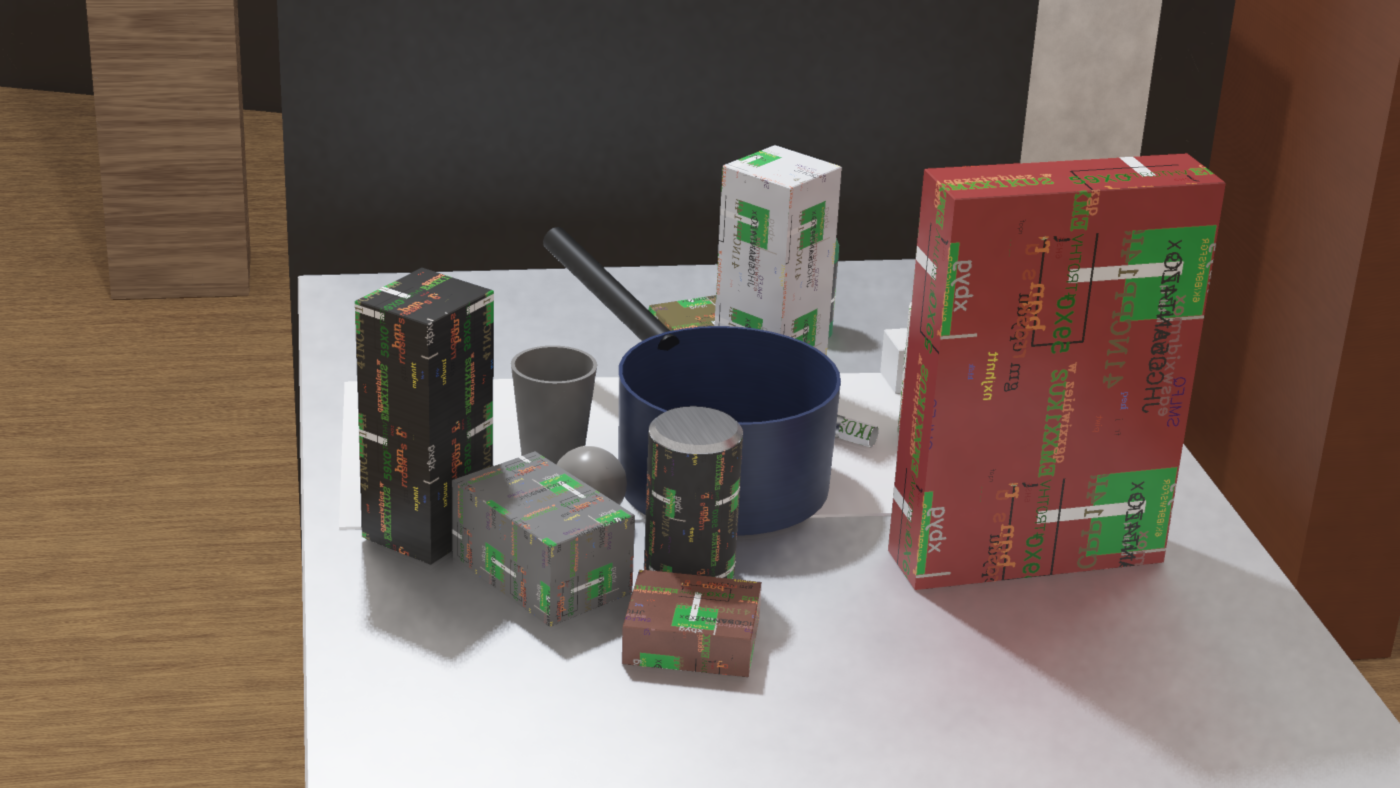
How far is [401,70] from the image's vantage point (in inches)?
81.51

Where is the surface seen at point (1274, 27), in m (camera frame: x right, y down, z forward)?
(0.764, -0.487, 2.892)

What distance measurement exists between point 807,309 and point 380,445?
40.8cm

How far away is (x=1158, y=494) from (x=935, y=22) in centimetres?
71.0

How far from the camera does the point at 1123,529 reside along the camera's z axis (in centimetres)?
159.8

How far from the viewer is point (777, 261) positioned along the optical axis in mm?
1743

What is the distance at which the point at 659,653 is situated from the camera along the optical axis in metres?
1.462

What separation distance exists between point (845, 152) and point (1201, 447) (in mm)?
1203

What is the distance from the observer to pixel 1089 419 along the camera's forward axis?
5.068 ft

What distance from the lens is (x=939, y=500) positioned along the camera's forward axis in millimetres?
1541

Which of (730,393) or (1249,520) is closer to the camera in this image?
(730,393)

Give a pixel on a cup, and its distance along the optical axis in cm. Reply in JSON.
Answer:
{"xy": [553, 399], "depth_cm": 164.1}

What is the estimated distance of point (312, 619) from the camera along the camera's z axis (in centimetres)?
150.3

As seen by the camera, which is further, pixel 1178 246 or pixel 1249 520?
pixel 1249 520

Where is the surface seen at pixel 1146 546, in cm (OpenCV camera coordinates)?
(33.1, 11.3, 161.1)

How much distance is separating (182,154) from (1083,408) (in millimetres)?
2512

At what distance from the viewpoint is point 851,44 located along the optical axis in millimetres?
2135

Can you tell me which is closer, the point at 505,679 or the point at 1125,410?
the point at 505,679
